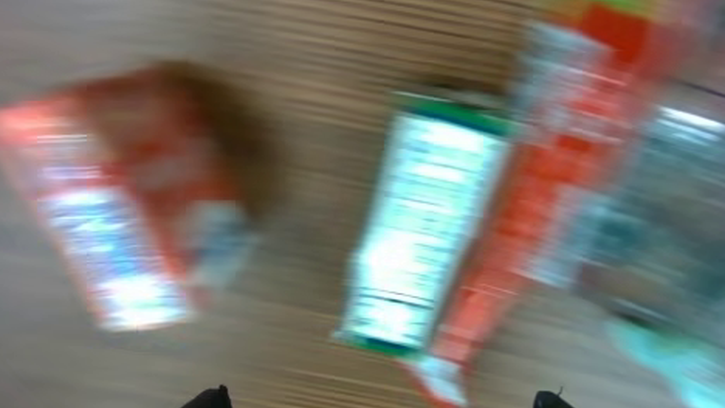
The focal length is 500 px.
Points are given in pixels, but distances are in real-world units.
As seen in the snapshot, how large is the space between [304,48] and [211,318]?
126 millimetres

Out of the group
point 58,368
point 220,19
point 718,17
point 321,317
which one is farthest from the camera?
point 58,368

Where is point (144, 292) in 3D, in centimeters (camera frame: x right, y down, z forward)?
(-6.6, 2.7, 15.3)

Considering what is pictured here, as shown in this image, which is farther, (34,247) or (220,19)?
(34,247)

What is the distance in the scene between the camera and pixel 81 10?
17.2 centimetres

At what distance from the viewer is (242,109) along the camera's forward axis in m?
0.180

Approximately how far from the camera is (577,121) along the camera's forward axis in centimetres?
13.9

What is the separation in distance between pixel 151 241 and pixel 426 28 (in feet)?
0.347

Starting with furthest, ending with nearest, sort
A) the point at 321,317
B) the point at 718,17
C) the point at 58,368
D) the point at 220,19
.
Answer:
the point at 58,368 > the point at 321,317 > the point at 220,19 > the point at 718,17

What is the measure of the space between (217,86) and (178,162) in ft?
0.107

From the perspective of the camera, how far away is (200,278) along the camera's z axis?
0.163 metres

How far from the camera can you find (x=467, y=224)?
15.8 centimetres

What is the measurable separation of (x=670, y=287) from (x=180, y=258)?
151mm

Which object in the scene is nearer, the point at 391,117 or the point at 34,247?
the point at 391,117

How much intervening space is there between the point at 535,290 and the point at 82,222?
159mm

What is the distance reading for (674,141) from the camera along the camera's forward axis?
0.133 meters

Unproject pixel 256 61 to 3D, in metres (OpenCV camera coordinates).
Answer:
(-0.035, -0.047, 0.172)

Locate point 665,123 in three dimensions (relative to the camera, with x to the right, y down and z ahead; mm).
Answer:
(83, -22, 135)

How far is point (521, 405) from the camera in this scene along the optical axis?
0.733 feet

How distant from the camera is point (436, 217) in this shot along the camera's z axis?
0.520 ft

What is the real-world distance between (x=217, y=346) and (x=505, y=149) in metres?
0.160

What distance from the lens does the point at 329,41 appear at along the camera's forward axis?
0.544ft

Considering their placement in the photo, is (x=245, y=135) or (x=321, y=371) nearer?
(x=245, y=135)
